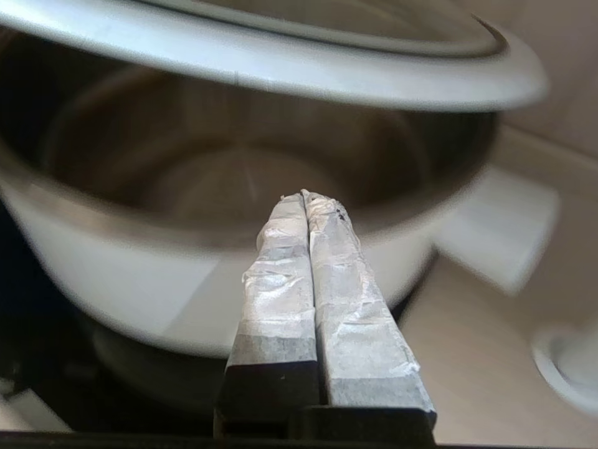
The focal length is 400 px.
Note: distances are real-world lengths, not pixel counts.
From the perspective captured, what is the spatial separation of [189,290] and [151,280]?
17 mm

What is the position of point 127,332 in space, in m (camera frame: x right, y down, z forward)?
(-0.099, 0.062, 0.222)

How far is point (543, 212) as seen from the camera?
0.204m

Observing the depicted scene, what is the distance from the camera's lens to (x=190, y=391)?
222 mm

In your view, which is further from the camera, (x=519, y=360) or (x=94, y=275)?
(x=519, y=360)

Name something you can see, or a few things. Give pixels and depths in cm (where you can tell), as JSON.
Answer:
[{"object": "pot", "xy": [123, 275], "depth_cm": 17.3}, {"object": "lid", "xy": [247, 56]}]

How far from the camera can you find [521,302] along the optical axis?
0.959 feet

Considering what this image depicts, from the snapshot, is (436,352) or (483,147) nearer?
(483,147)

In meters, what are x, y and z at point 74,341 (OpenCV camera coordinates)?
(-0.137, 0.071, 0.233)

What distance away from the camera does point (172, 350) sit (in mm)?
233

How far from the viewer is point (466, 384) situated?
24.6 centimetres

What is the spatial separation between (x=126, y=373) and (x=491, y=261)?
0.205m

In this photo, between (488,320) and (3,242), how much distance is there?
348mm

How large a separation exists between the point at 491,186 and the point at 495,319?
0.116 metres

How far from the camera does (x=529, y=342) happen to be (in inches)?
10.64

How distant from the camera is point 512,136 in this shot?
416mm

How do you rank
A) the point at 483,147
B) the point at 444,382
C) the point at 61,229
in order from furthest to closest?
the point at 444,382, the point at 483,147, the point at 61,229

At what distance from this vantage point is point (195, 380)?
22.7 centimetres
